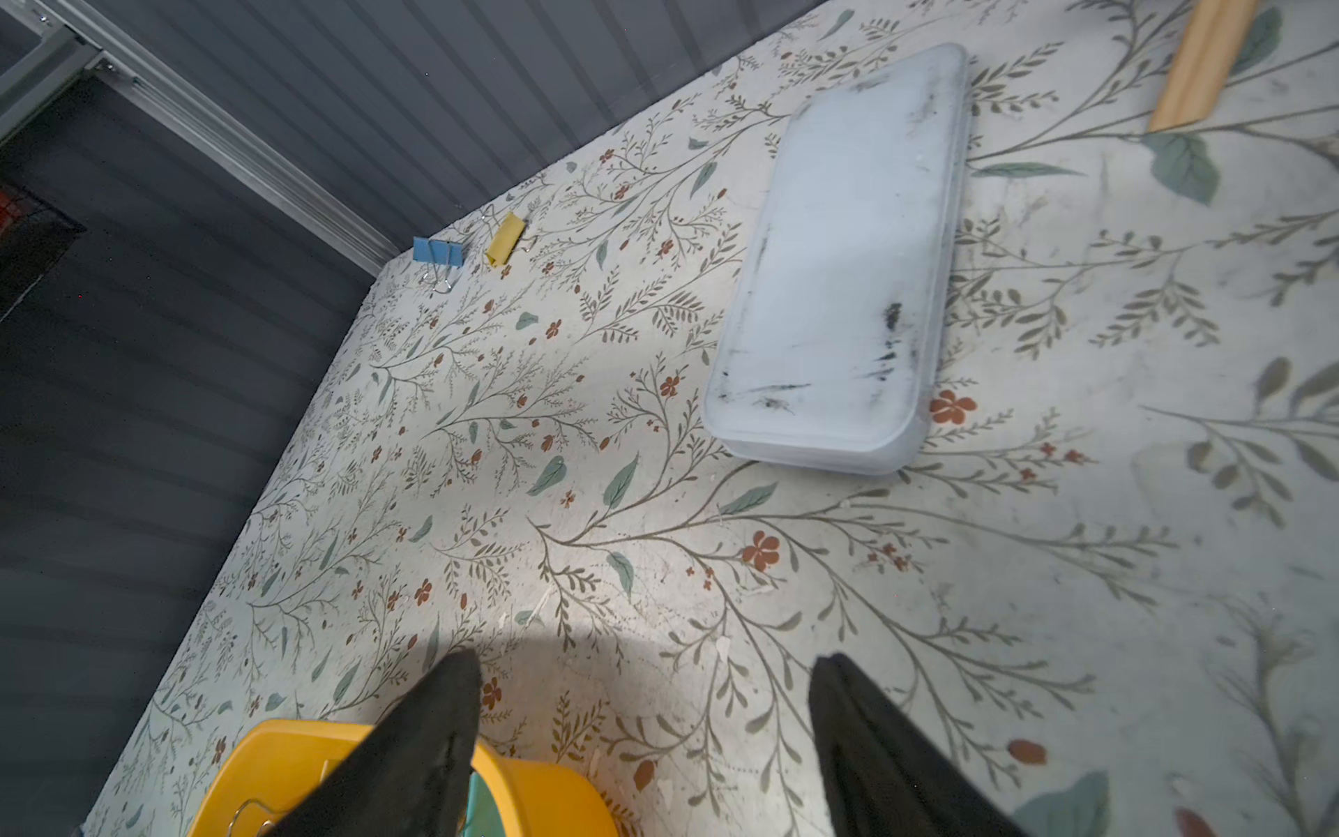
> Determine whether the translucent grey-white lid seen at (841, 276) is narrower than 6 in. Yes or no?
Yes
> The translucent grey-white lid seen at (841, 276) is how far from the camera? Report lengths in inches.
7.8
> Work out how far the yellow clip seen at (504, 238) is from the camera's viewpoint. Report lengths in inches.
19.0
